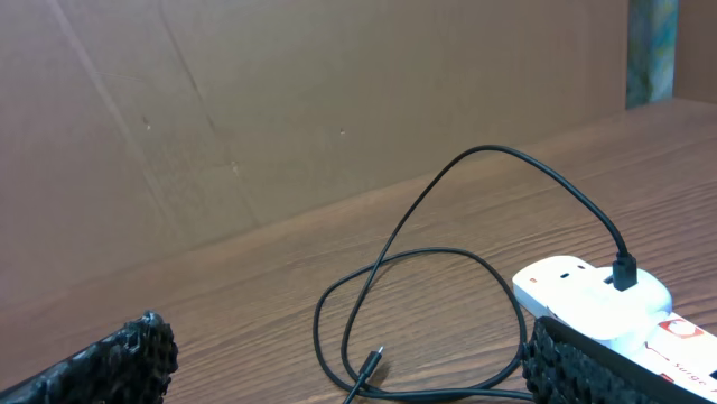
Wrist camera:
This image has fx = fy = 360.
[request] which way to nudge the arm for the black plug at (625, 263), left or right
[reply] right
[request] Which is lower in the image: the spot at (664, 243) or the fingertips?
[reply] the fingertips
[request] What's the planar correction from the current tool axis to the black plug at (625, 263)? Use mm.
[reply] right by 173 and down by 62
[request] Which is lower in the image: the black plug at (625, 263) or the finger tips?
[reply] the finger tips
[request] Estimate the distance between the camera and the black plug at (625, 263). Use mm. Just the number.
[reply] 231
